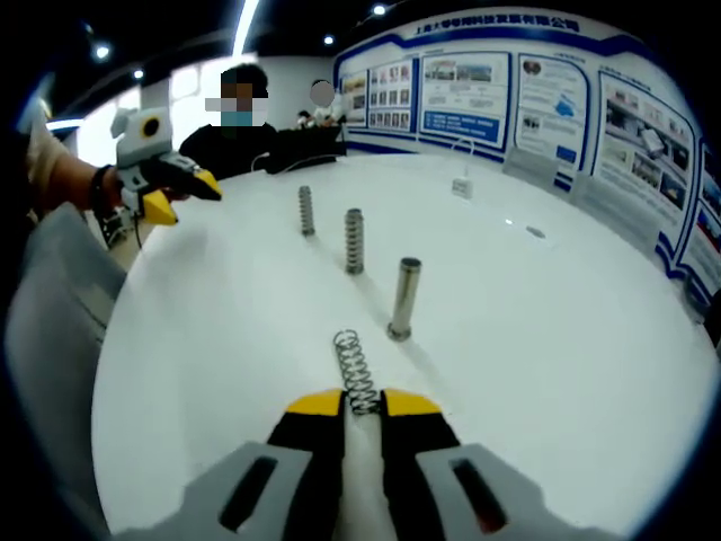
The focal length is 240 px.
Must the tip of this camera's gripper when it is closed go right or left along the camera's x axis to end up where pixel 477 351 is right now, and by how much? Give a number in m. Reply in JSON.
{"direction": "right", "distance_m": 0.073}

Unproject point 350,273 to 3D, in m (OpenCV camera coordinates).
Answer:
(-0.012, -0.005, 0.211)

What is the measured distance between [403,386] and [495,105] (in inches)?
95.96

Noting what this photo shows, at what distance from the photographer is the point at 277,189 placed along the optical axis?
437mm

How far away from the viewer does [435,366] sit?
13.5 centimetres

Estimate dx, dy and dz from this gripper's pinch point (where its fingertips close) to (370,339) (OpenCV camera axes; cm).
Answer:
(0.0, -2.2, 2.7)

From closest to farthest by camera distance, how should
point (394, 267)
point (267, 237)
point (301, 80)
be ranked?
point (394, 267)
point (267, 237)
point (301, 80)

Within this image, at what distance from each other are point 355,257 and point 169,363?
17.4cm

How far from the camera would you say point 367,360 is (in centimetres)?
14.0

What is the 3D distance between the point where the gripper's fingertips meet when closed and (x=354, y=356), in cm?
2.2

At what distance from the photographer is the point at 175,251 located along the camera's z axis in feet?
0.807

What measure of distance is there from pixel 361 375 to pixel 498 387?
8.7 centimetres

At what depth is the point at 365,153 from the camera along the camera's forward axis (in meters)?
3.528

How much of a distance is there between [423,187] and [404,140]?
2.793 m

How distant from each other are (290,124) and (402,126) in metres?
2.390

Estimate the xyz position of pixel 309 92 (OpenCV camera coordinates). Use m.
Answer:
(-1.053, -3.579, 3.431)

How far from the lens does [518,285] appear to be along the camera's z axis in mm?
201

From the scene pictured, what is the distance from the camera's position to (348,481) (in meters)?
0.081

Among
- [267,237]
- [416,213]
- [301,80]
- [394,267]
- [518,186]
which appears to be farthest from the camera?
[301,80]

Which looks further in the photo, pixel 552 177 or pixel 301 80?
pixel 301 80

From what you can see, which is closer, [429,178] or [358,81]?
[429,178]

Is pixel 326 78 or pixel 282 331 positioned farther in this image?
pixel 326 78

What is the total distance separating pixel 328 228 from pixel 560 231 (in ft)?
1.422

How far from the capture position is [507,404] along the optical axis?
0.109 m

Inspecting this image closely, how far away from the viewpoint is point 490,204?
1.326ft

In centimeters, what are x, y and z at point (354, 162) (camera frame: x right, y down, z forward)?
(-3.0, -35.7, 66.7)

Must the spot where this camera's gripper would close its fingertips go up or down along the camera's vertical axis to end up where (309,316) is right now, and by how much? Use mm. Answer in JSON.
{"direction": "up", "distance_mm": 35}
